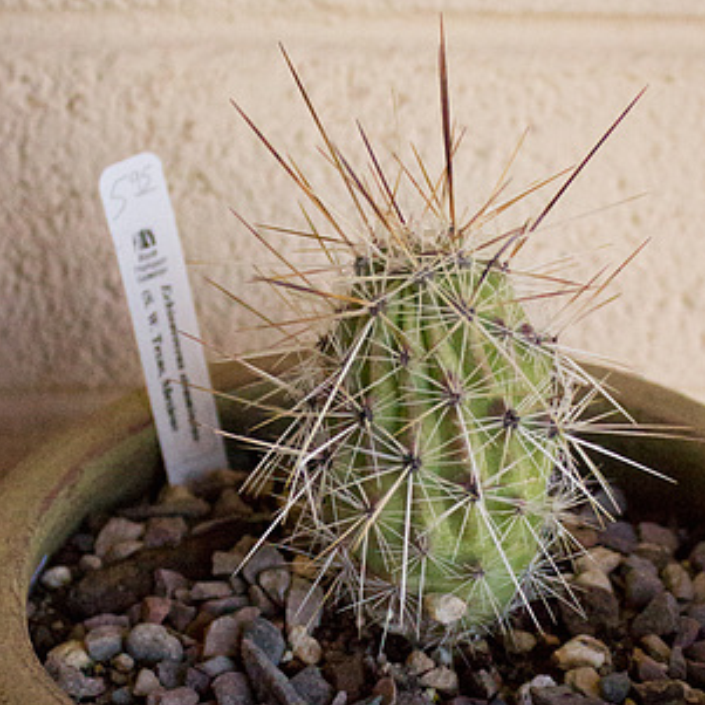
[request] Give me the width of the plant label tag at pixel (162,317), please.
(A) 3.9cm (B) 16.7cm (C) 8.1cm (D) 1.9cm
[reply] (D)
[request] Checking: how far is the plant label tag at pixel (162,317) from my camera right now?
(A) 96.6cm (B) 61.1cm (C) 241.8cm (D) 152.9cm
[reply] (B)
